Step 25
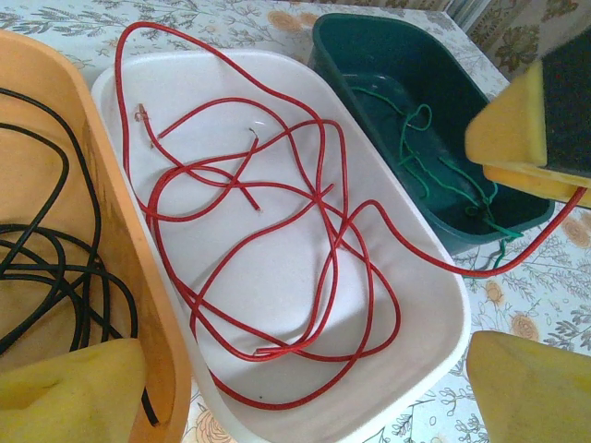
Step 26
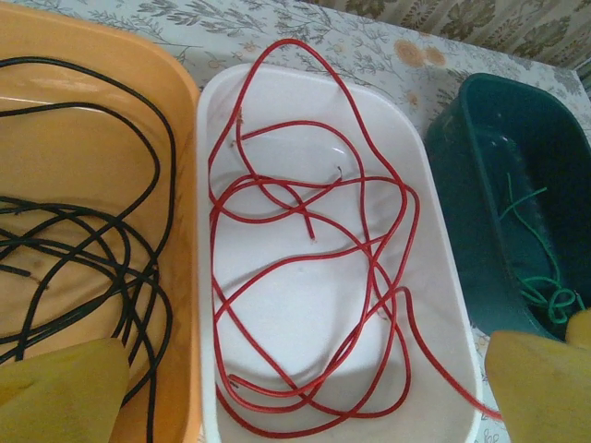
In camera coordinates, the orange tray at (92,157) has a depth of 0.23 metres.
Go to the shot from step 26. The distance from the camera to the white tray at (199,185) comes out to 0.18 metres.
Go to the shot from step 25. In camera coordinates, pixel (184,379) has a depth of 0.14 metres.
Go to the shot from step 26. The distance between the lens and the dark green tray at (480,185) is 0.28 metres.
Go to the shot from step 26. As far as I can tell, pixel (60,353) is 0.08 metres from the camera.
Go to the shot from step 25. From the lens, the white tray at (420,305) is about 0.24 metres away.
